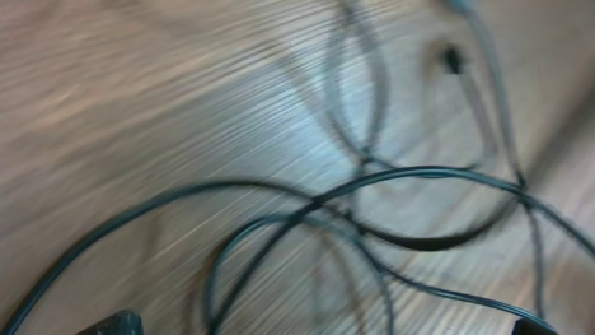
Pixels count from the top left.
How much extra depth does the surface at (x=322, y=37) have over the surface at (x=212, y=157) (cm)?
Answer:
~4.7 centimeters
Looking at this photo, what's the depth of the surface at (x=64, y=74) (cm)?
Answer:
~15.1 centimeters
Estimate the camera's range to the surface at (x=157, y=194). (Unit: cm)
Answer:
~16.0 centimeters
Along the viewing direction, how far away is the surface at (x=348, y=204) (cm)?
Answer:
~21.1 centimeters
How far off is the surface at (x=212, y=157) from the surface at (x=117, y=184) (cm)?
Answer:
~3.8 centimeters
From the camera's point of view, is the surface at (x=304, y=31) or the surface at (x=117, y=184) farther away?
Answer:
The surface at (x=304, y=31)
